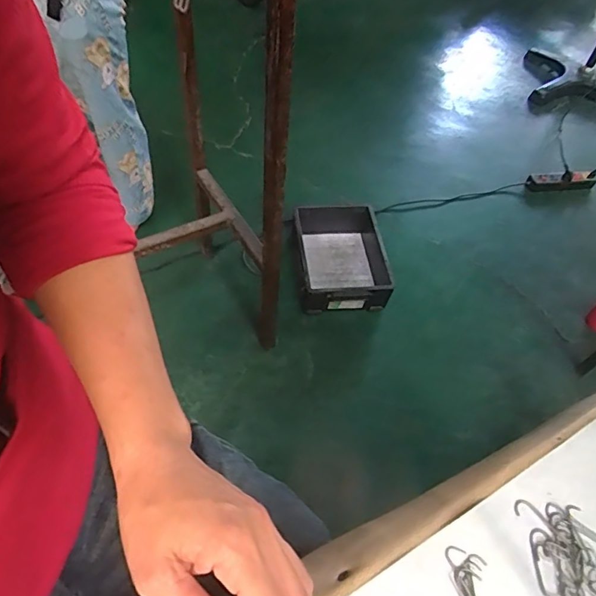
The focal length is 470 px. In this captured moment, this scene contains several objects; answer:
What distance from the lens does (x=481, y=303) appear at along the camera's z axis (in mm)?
1582

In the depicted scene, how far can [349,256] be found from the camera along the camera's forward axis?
1532mm

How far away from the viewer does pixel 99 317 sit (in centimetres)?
27.9

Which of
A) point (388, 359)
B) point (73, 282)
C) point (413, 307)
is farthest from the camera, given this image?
point (413, 307)

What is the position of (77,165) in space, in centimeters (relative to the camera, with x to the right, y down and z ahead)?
(-13.5, -8.1, 28.8)

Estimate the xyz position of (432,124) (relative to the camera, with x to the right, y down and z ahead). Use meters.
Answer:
(0.653, -0.837, 2.281)

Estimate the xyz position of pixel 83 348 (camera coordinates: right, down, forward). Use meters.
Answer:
(-0.126, 0.030, 0.278)

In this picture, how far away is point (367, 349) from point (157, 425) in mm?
1164

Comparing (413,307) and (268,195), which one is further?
(413,307)

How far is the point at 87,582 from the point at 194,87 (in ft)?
3.15

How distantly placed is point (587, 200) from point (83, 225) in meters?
2.31

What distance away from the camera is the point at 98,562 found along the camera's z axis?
35.0 centimetres

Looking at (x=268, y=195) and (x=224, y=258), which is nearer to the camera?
(x=268, y=195)

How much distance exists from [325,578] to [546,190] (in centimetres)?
215.9

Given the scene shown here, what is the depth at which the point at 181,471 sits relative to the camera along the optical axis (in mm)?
254

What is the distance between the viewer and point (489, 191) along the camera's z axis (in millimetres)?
1977

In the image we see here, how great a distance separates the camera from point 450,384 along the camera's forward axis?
1.34m

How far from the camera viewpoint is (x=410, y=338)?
145.6cm

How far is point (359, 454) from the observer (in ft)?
3.76

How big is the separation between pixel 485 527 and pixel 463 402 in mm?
1033

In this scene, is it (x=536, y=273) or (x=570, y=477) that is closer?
(x=570, y=477)

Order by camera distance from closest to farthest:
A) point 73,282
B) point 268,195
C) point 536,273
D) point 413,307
1. point 73,282
2. point 268,195
3. point 413,307
4. point 536,273

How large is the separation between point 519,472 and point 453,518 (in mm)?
64
